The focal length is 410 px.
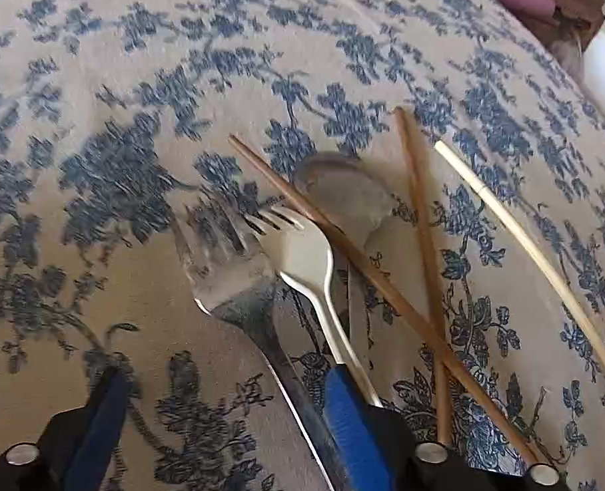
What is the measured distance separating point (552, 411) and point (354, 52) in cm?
22.8

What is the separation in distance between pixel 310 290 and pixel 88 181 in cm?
10.1

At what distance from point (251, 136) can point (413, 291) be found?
3.88 inches

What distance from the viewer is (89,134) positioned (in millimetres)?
164

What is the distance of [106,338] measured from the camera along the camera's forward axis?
126 millimetres

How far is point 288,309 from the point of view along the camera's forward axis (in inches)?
5.84

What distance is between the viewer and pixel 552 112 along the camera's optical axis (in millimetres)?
279

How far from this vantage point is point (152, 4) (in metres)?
0.22

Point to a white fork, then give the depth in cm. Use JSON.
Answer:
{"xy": [312, 261], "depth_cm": 13.5}

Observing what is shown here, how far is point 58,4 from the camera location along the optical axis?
0.21 metres

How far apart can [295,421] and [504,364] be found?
0.10 metres

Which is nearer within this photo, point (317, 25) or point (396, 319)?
point (396, 319)

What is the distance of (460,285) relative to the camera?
0.570ft

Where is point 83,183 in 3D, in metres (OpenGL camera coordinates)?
(-0.089, 0.027, -0.151)

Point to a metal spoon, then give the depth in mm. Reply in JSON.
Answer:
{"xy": [339, 197], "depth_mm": 171}

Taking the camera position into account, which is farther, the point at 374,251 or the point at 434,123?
the point at 434,123

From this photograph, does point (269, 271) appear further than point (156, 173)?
No

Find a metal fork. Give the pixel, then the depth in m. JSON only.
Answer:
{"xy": [229, 277], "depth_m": 0.139}

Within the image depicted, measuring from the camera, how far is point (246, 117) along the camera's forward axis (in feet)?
0.62

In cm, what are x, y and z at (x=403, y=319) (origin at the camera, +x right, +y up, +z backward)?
(4.1, -2.8, -15.9)
